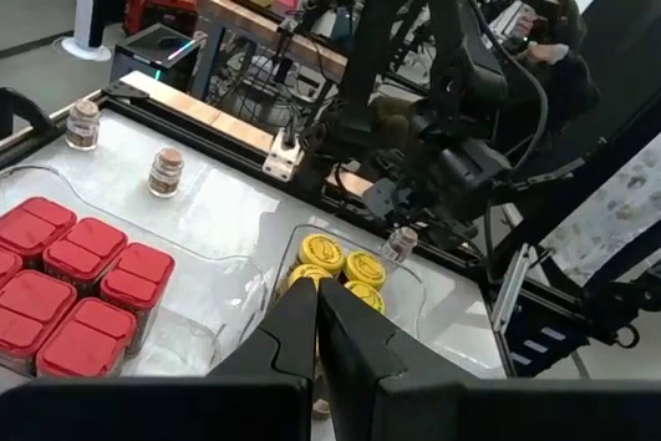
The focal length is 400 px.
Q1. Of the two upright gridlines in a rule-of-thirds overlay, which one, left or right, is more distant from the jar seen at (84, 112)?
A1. right

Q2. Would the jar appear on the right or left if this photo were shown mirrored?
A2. right

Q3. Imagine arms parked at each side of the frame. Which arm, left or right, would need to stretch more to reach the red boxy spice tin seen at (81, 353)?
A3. right

